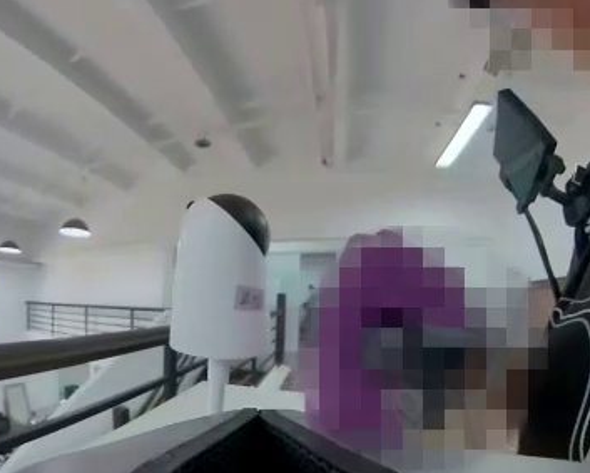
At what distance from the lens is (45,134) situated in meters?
2.98

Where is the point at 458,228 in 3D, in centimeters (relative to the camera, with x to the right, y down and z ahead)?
(263.7, -20.9, 387.8)

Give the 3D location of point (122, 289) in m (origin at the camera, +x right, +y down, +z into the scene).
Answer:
(-3.801, 1.081, 4.722)

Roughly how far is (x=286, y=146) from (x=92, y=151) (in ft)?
11.40

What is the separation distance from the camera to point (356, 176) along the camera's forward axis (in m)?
4.44

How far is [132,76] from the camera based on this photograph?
8.712 feet

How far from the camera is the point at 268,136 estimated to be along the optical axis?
4.00 meters

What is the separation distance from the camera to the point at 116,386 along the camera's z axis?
1.94m

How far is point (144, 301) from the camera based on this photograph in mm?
4615

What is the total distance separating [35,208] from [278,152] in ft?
18.46

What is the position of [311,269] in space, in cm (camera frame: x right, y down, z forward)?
(36.6, 70.4, 540.5)

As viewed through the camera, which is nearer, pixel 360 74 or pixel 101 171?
pixel 360 74

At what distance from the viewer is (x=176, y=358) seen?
0.98 metres

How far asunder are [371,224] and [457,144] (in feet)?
5.78

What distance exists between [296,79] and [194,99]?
4.544 ft

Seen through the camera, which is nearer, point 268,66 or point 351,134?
point 268,66

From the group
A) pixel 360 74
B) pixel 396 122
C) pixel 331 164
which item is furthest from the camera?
pixel 331 164

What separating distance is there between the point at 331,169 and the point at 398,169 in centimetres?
114.1

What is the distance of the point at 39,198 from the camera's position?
12.803ft

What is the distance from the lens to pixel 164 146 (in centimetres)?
412.4

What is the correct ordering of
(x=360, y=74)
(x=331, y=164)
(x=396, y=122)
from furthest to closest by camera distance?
(x=331, y=164) > (x=396, y=122) > (x=360, y=74)

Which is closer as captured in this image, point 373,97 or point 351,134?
point 373,97

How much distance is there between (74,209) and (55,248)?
1.47 m
